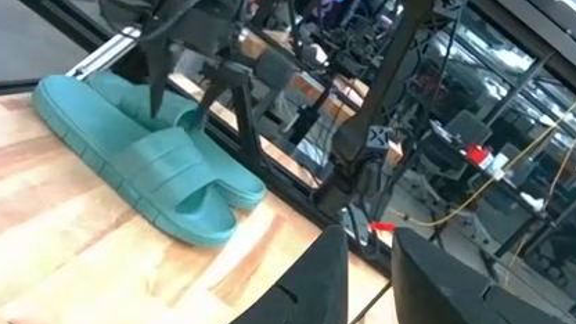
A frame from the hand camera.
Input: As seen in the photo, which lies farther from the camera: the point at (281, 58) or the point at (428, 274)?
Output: The point at (281, 58).
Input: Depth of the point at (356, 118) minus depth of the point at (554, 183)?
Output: -326.6 centimetres.
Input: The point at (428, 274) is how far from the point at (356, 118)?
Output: 57.9 centimetres.
